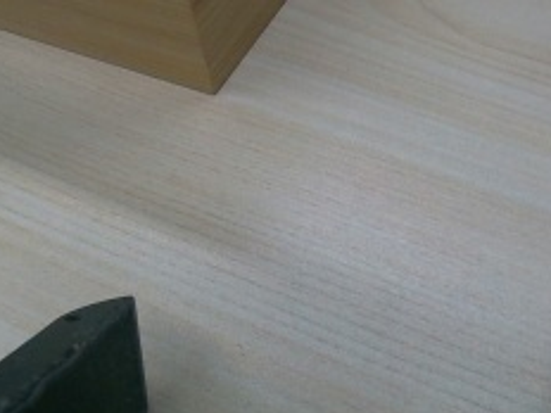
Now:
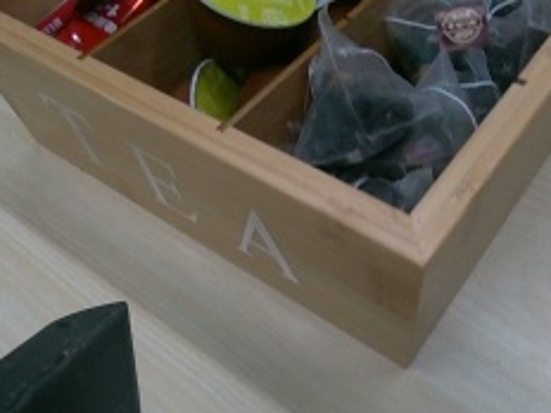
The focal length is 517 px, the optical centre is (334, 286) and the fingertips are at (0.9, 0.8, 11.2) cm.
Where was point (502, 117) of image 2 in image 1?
out of view
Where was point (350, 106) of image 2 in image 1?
out of view
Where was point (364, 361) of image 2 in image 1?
[150, 95]
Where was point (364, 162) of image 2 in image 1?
out of view
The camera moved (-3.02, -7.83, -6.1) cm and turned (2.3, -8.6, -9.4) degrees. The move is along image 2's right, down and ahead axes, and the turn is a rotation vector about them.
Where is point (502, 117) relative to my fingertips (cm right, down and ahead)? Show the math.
In image 1: out of view, so can't triangulate
Depth by eye ~ 16.0 cm
Right of the camera = (x - centre x) * depth / focal length = (502 - 334) * 16.0 / 517 = 5.2 cm
Down from the camera = (y - centre y) * depth / focal length = (117 - 286) * 16.0 / 517 = -5.2 cm
Offset = (right, down, depth) - fingertips = (5.2, -5.2, 16.0) - (0.9, 0.8, 11.2) = (4.3, -6.0, 4.8) cm
Between the fingers? no
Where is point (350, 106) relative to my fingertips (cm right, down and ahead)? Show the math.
In image 1: out of view, so can't triangulate
Depth by eye ~ 16.9 cm
Right of the camera = (x - centre x) * depth / focal length = (350 - 334) * 16.9 / 517 = 0.5 cm
Down from the camera = (y - centre y) * depth / focal length = (106 - 286) * 16.9 / 517 = -5.9 cm
Offset = (right, down, depth) - fingertips = (0.5, -5.9, 16.9) - (0.9, 0.8, 11.2) = (-0.4, -6.7, 5.7) cm
Between the fingers? no
